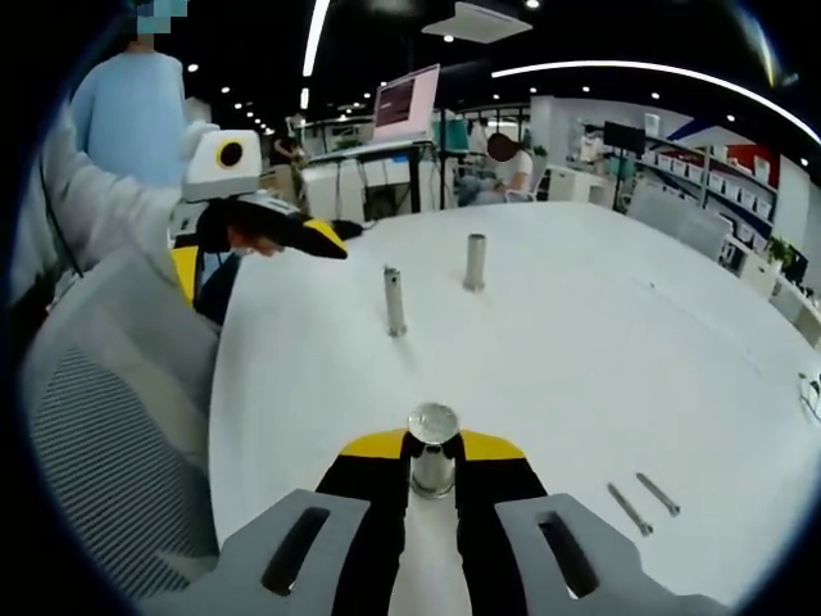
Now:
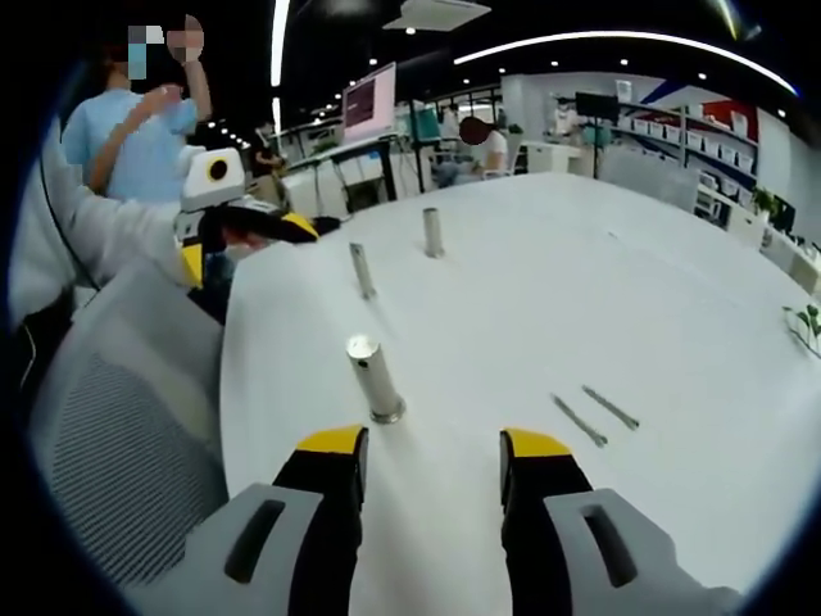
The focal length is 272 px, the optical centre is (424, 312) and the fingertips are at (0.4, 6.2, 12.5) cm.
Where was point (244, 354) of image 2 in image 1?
[242, 373]
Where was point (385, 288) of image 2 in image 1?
[416, 321]
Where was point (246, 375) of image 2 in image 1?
[244, 396]
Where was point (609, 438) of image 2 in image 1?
[655, 526]
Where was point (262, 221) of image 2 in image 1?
[278, 224]
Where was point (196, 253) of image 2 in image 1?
[191, 255]
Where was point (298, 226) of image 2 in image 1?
[324, 237]
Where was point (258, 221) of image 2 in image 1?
[273, 224]
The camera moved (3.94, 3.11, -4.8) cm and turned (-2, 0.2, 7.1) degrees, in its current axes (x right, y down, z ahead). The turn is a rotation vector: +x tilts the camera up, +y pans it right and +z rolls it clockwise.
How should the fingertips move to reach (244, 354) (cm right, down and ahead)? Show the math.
Same point in image 1: (242, 373)
Lens distortion: too large to triangulate
Depth ≈ 24.5 cm
Right of the camera ≈ -19.5 cm
Down from the camera ≈ 4.6 cm
From the fingertips = (right, down, depth) − fingertips = (-19.5, 4.6, 24.5) − (0.4, 6.2, 12.5) = (-19.9, -1.6, 12.0) cm
Between the fingers? no
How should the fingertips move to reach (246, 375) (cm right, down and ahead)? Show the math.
Same point in image 1: (244, 396)
Lens distortion: too large to triangulate
Depth ≈ 22.0 cm
Right of the camera ≈ -17.4 cm
Down from the camera ≈ 6.1 cm
From the fingertips = (right, down, depth) − fingertips = (-17.4, 6.1, 22.0) − (0.4, 6.2, 12.5) = (-17.8, -0.1, 9.5) cm
Between the fingers? no
